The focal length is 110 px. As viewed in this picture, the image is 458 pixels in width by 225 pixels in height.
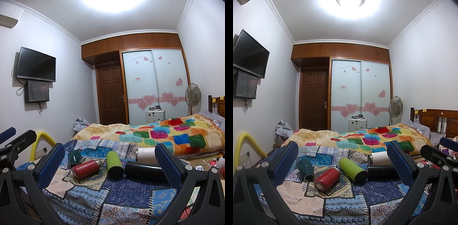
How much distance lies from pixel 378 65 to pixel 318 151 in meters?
2.47

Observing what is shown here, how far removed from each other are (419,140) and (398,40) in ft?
7.32

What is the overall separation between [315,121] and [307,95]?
30.84 inches

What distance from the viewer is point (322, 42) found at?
220.3cm

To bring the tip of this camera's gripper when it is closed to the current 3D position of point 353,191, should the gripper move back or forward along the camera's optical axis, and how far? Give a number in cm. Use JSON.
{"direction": "forward", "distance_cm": 18.4}

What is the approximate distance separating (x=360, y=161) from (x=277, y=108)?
1833mm

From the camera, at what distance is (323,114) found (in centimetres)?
295.2

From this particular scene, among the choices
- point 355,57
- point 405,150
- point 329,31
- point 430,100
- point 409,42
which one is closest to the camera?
point 405,150

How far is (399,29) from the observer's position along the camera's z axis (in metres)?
1.49

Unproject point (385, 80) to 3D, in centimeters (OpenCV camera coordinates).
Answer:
(100.6, -80.9, 244.9)

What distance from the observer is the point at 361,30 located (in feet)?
5.89

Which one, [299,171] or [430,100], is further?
[430,100]

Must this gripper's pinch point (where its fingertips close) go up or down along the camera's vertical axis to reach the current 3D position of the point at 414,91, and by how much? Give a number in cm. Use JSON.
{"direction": "up", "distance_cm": 41.5}

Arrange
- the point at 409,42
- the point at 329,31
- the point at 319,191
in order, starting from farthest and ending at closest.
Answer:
1. the point at 329,31
2. the point at 409,42
3. the point at 319,191

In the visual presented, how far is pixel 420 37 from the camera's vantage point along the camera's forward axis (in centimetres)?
114.3

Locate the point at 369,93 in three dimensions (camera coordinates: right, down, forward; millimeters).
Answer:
(563, -443, 2431)

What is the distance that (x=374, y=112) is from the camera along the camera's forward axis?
2.45 meters

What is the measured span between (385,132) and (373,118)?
3.918 feet

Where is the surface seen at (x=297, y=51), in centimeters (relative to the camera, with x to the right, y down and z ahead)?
(-120.6, -155.2, 217.6)

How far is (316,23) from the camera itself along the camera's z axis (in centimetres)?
151.0

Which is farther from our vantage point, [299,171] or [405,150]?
[405,150]

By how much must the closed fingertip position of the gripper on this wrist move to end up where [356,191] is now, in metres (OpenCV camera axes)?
(0.047, 0.262, 0.183)

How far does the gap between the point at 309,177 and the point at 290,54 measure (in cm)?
275.6

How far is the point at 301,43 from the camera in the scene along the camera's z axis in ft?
7.05

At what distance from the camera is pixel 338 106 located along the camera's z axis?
2399 millimetres

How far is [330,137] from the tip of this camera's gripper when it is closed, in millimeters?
893

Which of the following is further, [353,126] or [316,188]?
[353,126]
